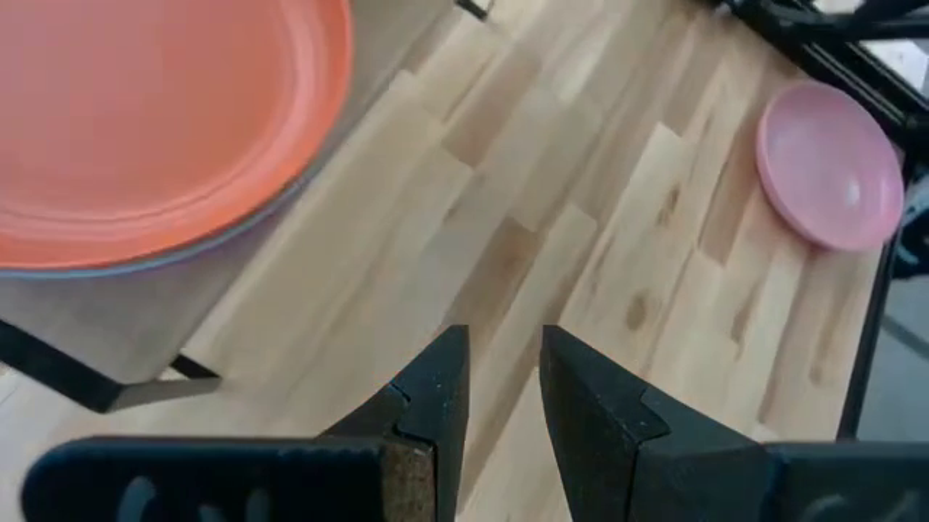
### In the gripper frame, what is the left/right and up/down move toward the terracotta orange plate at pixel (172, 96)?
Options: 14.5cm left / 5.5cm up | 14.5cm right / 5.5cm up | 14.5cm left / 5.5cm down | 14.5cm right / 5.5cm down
14.5cm left / 5.5cm up

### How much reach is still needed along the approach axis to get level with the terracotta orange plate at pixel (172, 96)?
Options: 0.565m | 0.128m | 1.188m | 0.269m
0.128m

